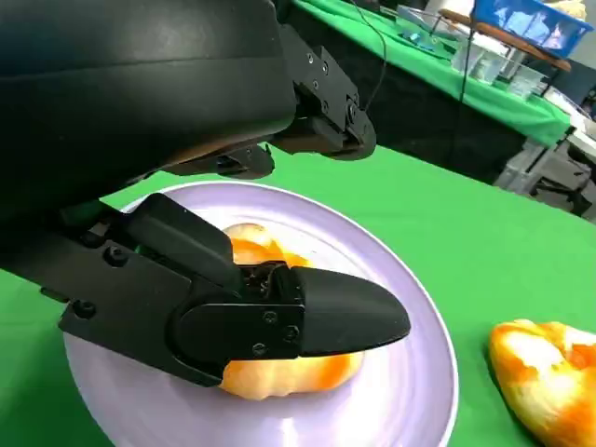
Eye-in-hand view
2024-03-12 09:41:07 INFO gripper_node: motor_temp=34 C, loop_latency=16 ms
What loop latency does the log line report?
The log line reports a loop latency of 16 ms.
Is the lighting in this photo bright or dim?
Bright, with some glare.
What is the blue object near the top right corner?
It looks like a blue plastic basket or bin.
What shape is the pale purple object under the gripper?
It is round.
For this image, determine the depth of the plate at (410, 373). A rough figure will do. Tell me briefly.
Somewhere near 0.20 m.
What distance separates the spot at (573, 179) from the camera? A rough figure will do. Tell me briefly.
The spot at (573, 179) sits about 3.03 m away.
